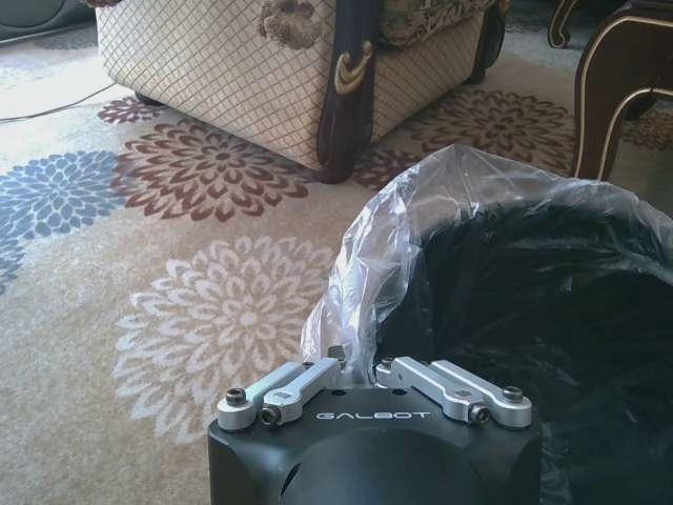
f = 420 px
the depth at the point at (86, 54)?
Answer:
roughly 67.3 inches
How far is the point at (496, 27) from the point at (451, 34)?
Answer:
roughly 13.2 inches
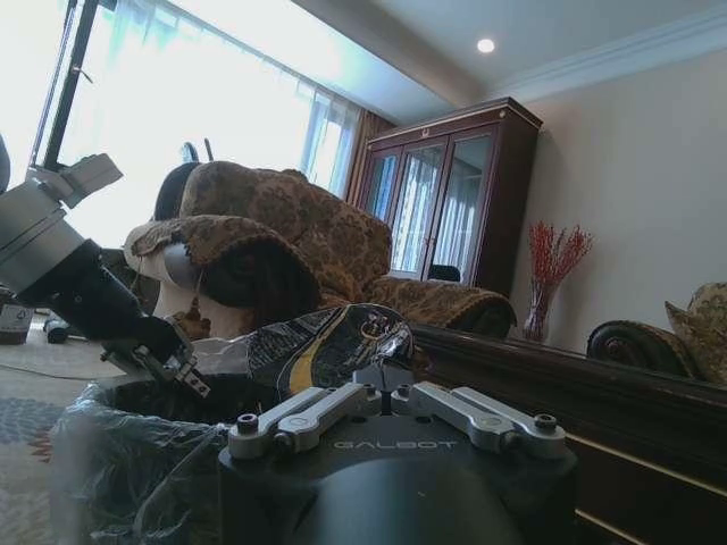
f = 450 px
the depth at the point at (345, 192)?
Answer:
roughly 164.2 inches
How far is the point at (83, 325) from the point at (345, 192)?
Answer:
roughly 154.2 inches
